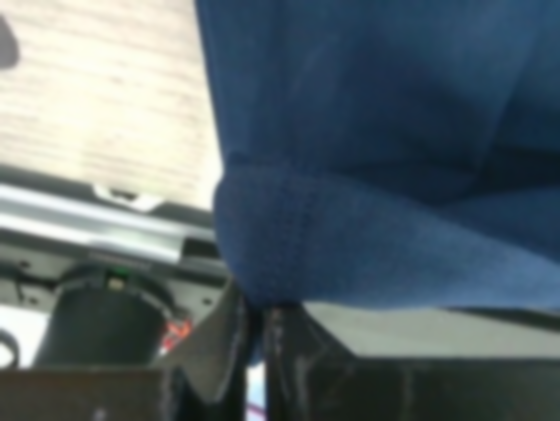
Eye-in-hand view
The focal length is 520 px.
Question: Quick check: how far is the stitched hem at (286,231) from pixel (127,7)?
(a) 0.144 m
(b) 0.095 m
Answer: (b) 0.095 m

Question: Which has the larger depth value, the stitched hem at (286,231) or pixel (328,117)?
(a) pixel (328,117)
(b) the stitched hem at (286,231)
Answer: (a) pixel (328,117)

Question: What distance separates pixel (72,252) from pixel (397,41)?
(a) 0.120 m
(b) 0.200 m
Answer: (b) 0.200 m

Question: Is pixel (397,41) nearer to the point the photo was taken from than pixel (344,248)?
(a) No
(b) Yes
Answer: (a) No

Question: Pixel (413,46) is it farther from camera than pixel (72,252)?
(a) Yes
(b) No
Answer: (b) No

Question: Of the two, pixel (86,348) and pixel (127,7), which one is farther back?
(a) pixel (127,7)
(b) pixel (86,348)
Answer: (b) pixel (86,348)

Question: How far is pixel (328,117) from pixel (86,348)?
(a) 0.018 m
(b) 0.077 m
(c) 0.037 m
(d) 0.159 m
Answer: (d) 0.159 m

